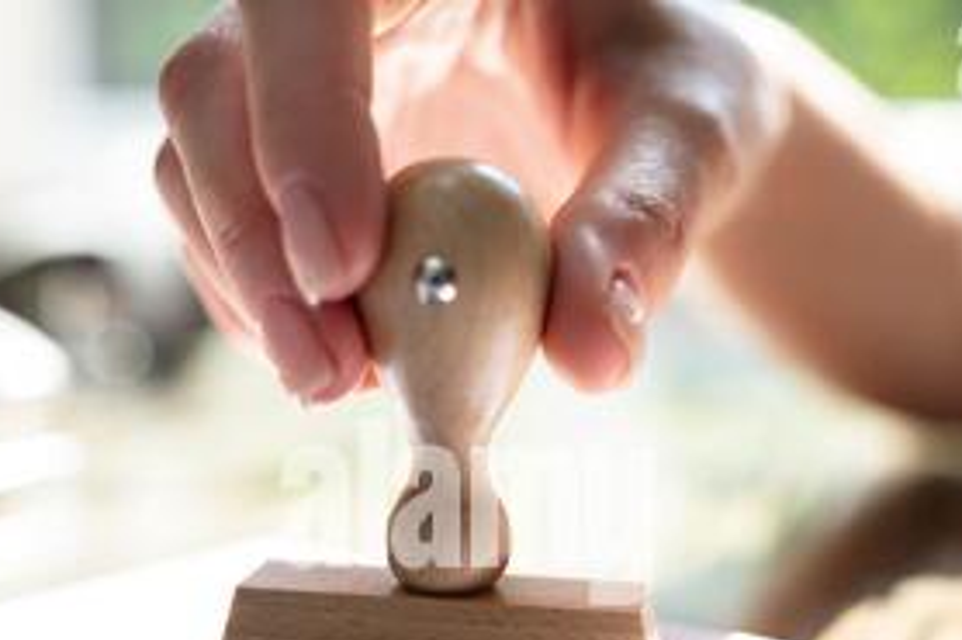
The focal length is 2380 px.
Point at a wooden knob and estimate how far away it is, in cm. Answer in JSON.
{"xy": [455, 358], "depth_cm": 33.9}
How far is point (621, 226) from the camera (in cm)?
35.5
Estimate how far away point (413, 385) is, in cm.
34.4
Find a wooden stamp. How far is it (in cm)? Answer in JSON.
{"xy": [448, 520], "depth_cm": 35.2}
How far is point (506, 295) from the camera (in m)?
0.335
